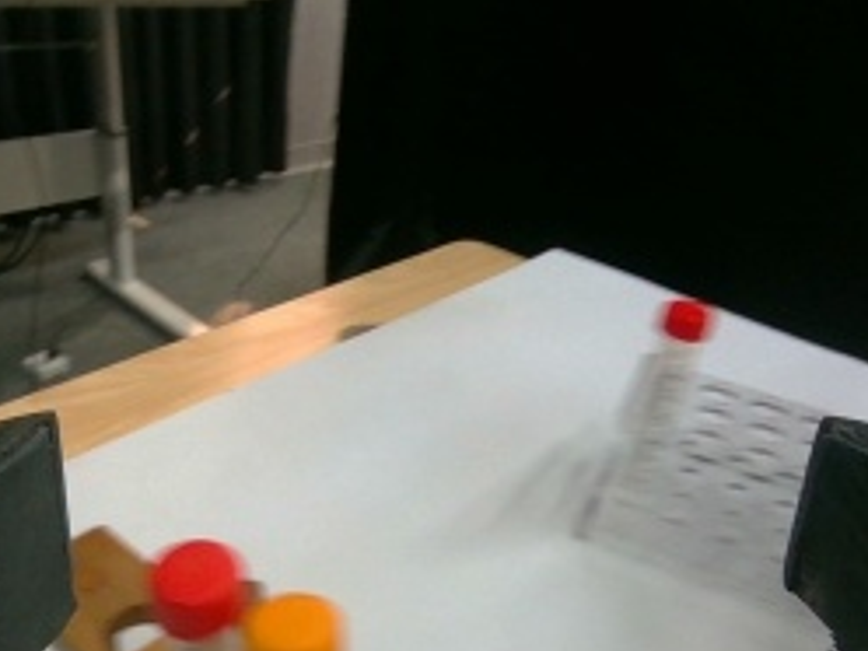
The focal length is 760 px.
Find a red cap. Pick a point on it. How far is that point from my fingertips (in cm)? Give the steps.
Where the fingertips would meet: at (426, 461), depth ≈ 11.2 cm
Red cap: at (201, 568), depth ≈ 16.5 cm
Forward = object depth - fingertip depth = 16.5 - 11.2 = 5.3 cm
Right of the fingertips ≈ -4.4 cm
Down from the fingertips ≈ 2.7 cm
Total distance = √(forward² + right² + down²) = √(5.3² + (-4.4)² + 2.7²) = 7.4 cm
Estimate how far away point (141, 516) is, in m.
0.367
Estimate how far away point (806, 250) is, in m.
1.078
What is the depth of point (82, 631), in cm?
20.4
